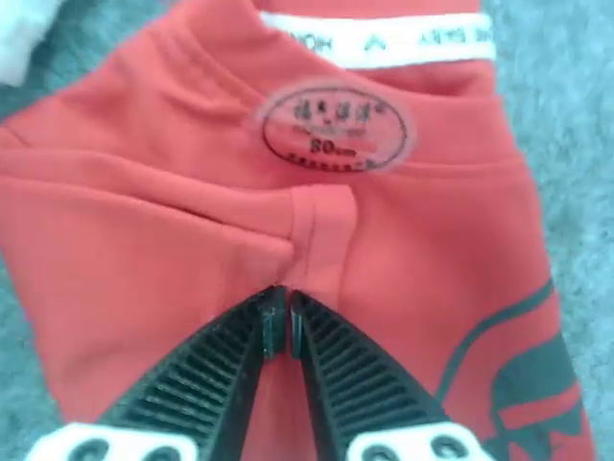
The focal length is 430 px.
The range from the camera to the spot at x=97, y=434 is 7.3 cm.
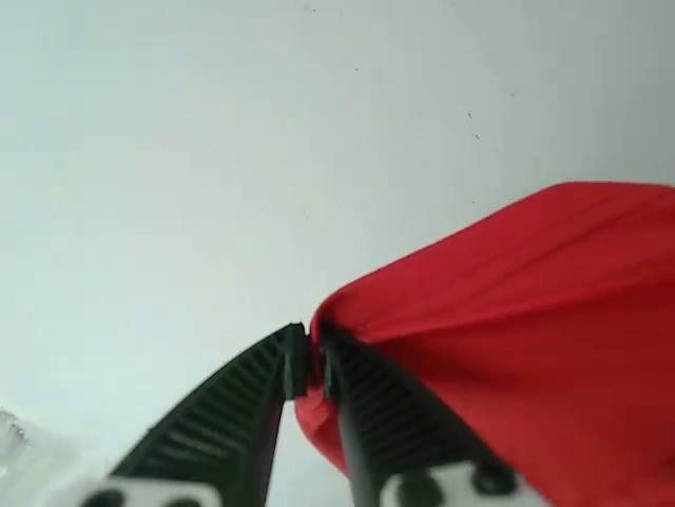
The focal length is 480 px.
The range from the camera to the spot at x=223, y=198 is 31.2 cm.
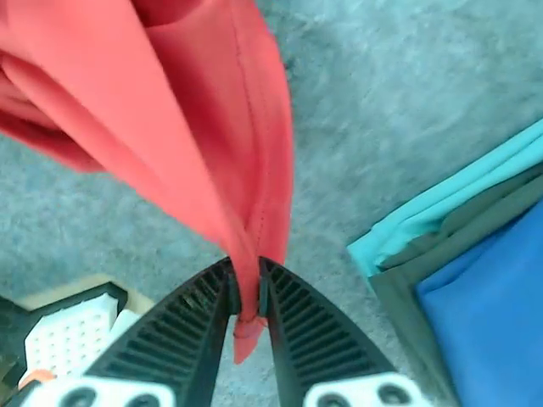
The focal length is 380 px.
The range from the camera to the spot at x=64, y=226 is 23.1 cm.
